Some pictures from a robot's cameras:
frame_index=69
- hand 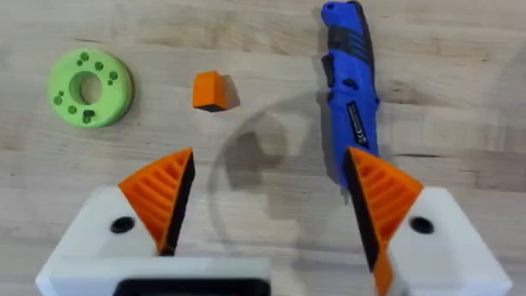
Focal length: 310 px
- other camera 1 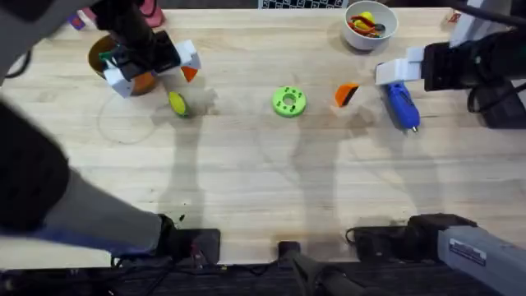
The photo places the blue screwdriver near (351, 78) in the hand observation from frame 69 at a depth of 32.1 centimetres.
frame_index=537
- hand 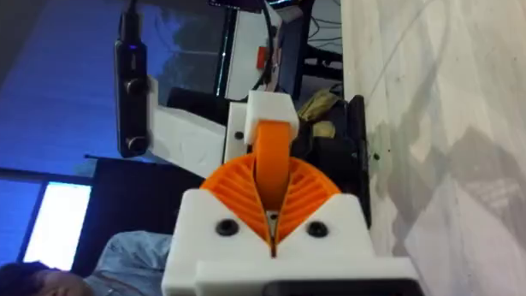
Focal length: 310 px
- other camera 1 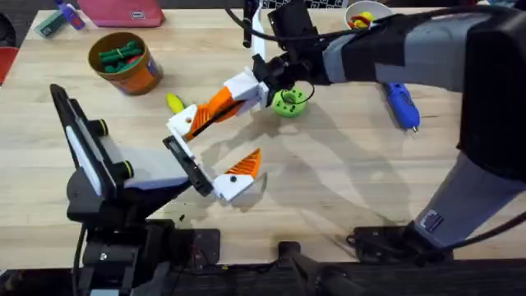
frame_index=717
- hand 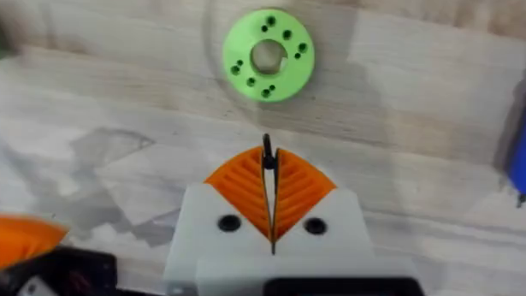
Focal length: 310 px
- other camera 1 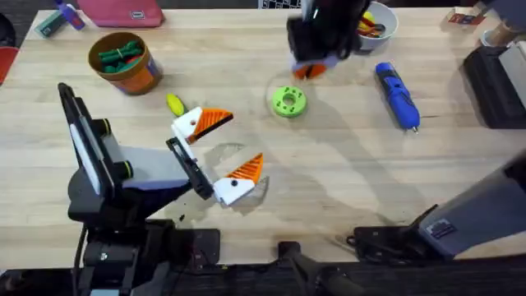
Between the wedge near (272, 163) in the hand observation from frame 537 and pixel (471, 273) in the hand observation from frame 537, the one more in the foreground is the wedge near (272, 163) in the hand observation from frame 537.
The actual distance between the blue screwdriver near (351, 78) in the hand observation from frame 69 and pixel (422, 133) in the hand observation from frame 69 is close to 11.6 centimetres.
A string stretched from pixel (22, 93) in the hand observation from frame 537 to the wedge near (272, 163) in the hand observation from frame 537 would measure 272.6 centimetres.
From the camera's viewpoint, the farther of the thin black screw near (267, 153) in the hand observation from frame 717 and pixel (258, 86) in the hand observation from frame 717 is pixel (258, 86) in the hand observation from frame 717.
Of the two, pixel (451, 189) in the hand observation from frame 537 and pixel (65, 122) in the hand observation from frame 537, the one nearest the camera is pixel (451, 189) in the hand observation from frame 537.
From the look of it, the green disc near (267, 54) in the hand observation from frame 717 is 31.8 centimetres from the camera.
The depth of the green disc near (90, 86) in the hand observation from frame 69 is 36.5 centimetres.
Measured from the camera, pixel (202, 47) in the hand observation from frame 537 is 258.6 centimetres away.
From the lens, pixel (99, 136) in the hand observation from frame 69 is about 37.1 centimetres away.
